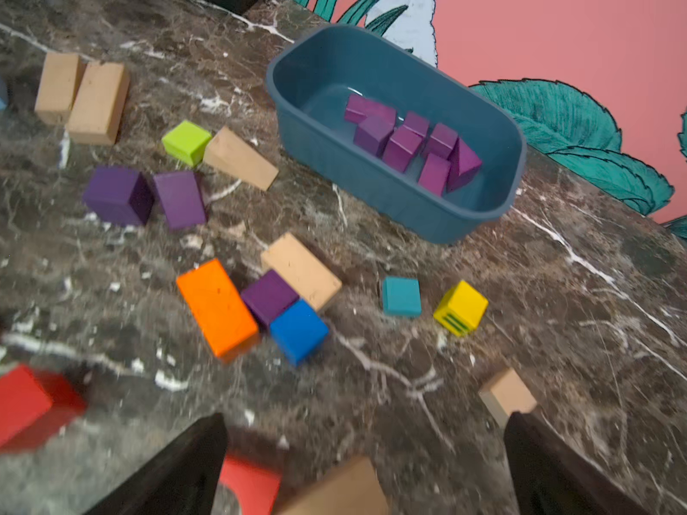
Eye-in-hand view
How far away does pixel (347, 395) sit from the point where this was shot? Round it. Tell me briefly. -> In this image, the depth of pixel (347, 395) is roughly 21 cm.
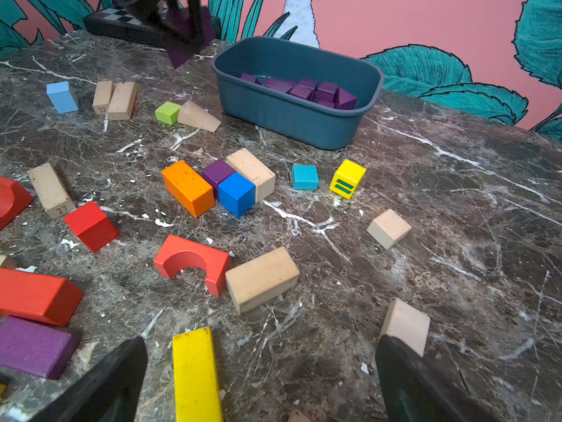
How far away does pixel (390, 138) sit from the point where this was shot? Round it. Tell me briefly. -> In this image, the depth of pixel (390, 138) is roughly 40 cm.
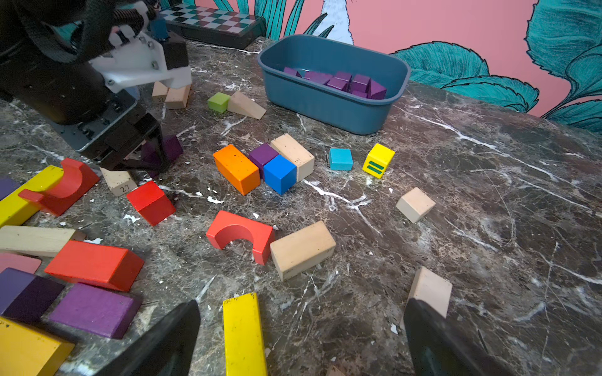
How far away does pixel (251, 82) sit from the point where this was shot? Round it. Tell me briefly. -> In this image, the depth of pixel (251, 82) is roughly 44 cm.
